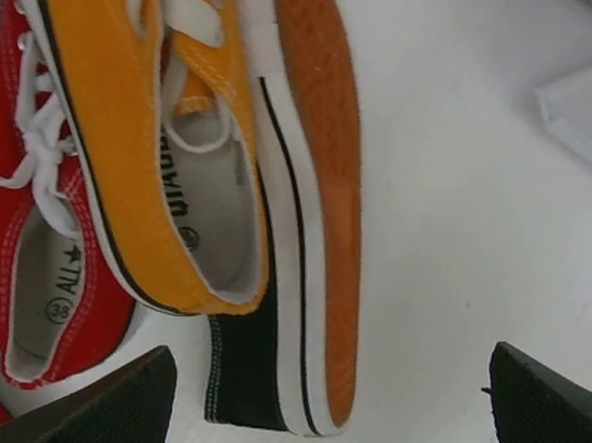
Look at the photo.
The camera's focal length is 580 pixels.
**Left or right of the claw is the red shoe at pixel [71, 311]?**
left

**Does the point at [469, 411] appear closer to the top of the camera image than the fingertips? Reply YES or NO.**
NO

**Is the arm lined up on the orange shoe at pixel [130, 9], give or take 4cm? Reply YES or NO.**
NO

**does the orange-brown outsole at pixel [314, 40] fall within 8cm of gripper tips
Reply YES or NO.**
NO

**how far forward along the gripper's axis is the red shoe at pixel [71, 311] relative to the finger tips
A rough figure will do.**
7cm

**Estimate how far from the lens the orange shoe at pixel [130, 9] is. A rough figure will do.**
20cm

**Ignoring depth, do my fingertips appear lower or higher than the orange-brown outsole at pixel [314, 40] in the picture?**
lower

